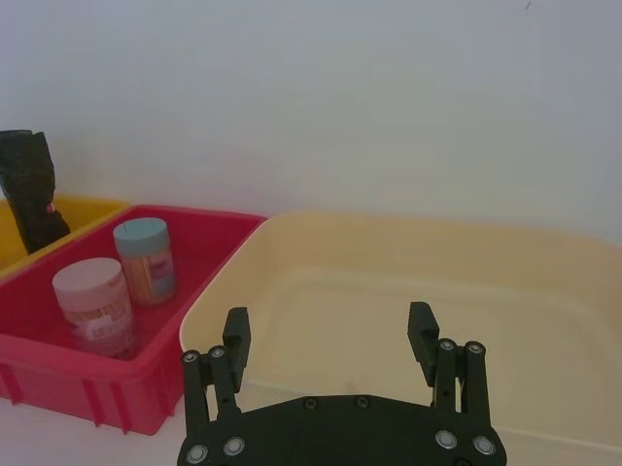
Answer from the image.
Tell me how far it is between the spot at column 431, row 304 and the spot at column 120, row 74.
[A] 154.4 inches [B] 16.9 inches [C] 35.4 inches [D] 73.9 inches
B
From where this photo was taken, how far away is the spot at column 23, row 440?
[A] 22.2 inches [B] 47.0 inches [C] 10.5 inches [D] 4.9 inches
C
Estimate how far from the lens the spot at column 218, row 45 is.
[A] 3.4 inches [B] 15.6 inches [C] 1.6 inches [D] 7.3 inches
B
